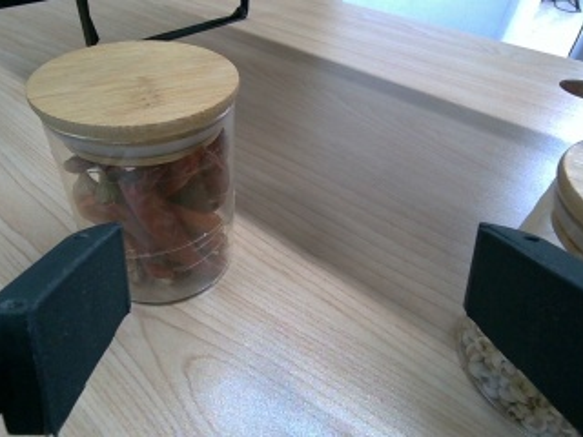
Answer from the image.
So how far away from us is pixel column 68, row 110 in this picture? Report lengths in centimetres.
11 centimetres

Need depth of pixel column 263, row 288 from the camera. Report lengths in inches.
7 inches

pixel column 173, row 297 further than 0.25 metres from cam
no

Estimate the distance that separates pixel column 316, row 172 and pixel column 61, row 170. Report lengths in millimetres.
148 millimetres

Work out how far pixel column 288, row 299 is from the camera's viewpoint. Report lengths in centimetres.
17 centimetres

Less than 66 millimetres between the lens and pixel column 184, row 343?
no

